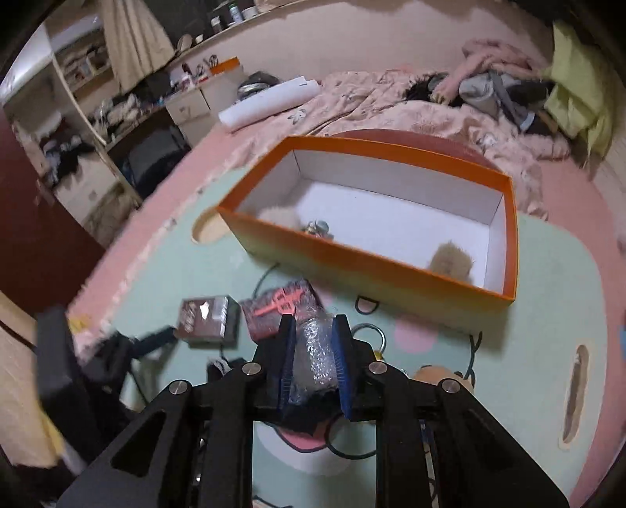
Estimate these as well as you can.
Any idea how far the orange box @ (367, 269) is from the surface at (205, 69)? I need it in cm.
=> About 164.7cm.
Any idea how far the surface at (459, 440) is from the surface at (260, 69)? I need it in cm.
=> About 172.0cm.
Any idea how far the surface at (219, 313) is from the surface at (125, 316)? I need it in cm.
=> About 18.9cm.
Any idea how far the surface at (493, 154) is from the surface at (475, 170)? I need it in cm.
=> About 33.7cm.
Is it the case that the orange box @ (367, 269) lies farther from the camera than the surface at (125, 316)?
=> no
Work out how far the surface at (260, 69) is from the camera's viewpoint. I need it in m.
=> Close to 1.138m.
